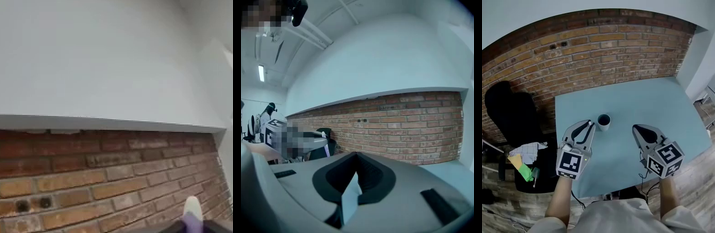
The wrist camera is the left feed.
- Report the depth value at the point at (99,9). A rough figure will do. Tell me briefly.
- The camera is separated from the point at (99,9) by 86 cm.
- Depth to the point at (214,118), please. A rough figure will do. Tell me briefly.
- The depth of the point at (214,118) is 91 cm.
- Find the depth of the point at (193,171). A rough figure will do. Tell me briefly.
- From the viewpoint of this photo, the point at (193,171) is 79 cm away.
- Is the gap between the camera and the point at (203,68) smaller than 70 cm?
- Nope.
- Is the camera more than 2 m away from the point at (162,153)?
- Nope.
